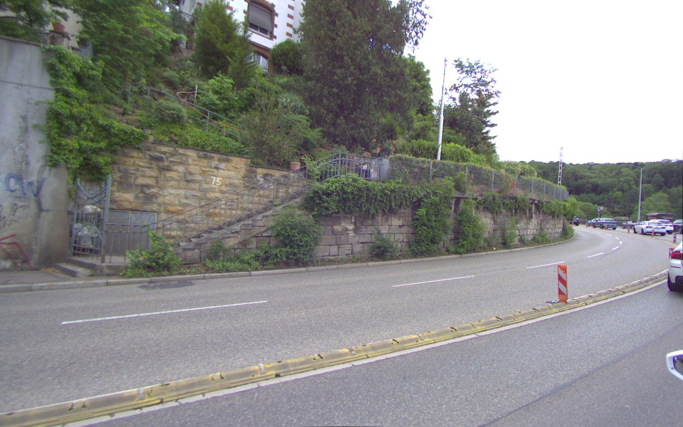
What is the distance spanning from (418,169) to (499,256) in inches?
186

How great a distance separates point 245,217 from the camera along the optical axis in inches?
392

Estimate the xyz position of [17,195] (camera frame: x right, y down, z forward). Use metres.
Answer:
(-7.77, -0.48, 8.33)

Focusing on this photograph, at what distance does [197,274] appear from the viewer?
886cm

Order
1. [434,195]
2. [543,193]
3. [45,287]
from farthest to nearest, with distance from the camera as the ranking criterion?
1. [543,193]
2. [434,195]
3. [45,287]

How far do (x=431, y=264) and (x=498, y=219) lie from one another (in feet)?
25.4

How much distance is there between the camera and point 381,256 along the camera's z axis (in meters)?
12.3

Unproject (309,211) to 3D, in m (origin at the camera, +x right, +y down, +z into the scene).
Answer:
(-1.06, -0.12, 10.66)

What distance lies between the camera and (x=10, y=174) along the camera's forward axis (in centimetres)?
827

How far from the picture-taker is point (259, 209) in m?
11.5

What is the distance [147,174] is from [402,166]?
848cm

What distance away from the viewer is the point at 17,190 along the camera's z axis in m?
8.32

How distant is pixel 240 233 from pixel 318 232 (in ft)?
7.97

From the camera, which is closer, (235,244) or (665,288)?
(665,288)

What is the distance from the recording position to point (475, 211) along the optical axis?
15.3m

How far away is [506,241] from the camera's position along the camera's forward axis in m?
17.9

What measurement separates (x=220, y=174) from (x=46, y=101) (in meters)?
4.60

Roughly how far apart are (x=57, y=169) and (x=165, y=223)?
2969mm

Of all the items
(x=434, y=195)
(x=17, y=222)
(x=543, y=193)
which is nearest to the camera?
(x=17, y=222)

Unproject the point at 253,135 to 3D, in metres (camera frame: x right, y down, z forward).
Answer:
(-3.24, -2.79, 12.56)

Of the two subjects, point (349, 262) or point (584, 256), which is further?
point (584, 256)

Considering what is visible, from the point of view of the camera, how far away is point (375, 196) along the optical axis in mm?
12162

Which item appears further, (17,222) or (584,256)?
(584,256)
